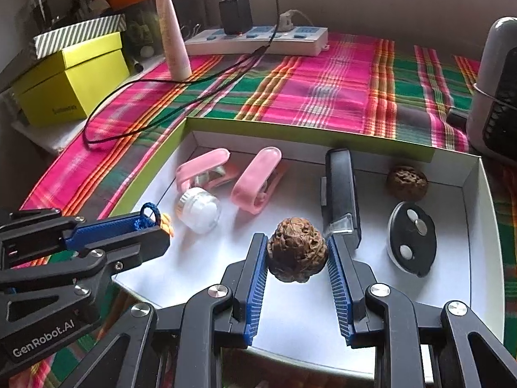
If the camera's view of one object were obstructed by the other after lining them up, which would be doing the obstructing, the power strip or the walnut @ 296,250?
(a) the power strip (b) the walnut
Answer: b
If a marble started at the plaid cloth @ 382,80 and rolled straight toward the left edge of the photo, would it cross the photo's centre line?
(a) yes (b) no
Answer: a
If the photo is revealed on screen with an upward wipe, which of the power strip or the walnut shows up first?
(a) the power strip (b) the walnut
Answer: b
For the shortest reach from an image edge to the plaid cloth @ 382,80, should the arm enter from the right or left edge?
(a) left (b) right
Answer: b
